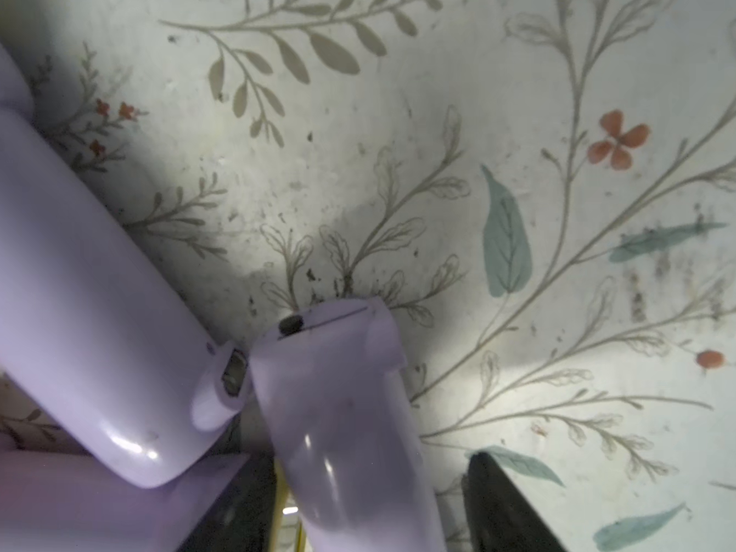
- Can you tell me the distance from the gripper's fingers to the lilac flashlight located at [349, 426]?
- 1.9 centimeters from the fingertips.
